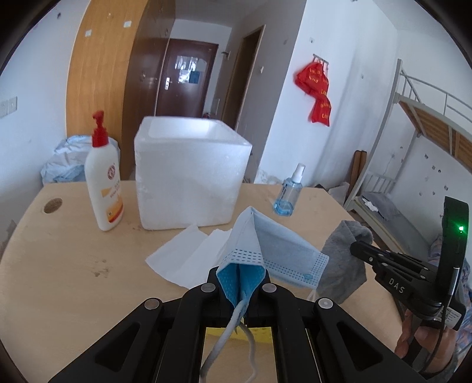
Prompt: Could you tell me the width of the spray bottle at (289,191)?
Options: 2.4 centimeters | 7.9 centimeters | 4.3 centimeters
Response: 4.3 centimeters

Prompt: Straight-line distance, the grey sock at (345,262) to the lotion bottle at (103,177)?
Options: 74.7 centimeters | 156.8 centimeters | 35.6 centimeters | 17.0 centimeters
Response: 35.6 centimeters

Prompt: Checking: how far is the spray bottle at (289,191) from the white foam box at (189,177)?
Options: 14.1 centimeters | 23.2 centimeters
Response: 23.2 centimeters

